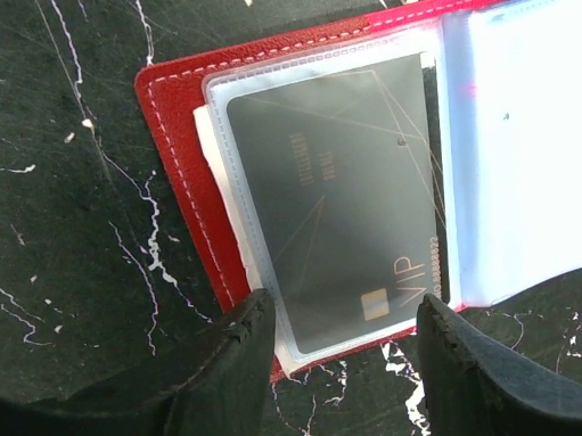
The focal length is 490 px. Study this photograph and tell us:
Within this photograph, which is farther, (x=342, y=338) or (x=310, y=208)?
(x=342, y=338)

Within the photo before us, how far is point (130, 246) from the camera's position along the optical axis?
5.44 inches

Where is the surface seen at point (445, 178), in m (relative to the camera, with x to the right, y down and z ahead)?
(0.046, -0.012, 0.142)

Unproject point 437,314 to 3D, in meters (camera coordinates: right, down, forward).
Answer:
(0.036, 0.023, 0.115)

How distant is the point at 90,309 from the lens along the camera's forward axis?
0.471ft

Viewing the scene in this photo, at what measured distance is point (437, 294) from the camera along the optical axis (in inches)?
6.25

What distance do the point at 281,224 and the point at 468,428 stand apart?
0.242 ft

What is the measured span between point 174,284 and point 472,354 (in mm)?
88

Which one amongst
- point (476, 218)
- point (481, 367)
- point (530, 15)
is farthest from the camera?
point (476, 218)

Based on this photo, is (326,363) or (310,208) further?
(326,363)

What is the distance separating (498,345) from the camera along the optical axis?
0.093 meters

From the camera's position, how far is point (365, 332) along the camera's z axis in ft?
0.519

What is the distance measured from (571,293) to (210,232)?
14.5 cm

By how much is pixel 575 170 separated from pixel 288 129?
9.3 centimetres

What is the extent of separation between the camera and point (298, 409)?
0.177 m

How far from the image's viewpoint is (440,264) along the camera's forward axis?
0.505 ft

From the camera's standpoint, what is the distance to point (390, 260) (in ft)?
0.487

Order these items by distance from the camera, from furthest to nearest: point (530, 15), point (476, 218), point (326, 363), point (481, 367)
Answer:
point (326, 363) > point (476, 218) > point (530, 15) > point (481, 367)

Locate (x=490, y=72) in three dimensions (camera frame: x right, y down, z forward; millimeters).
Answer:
(53, -39, 126)

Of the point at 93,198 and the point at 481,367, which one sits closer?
the point at 481,367

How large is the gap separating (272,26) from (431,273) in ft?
0.285

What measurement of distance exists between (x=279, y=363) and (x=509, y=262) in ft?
0.270

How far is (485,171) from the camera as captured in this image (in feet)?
0.461
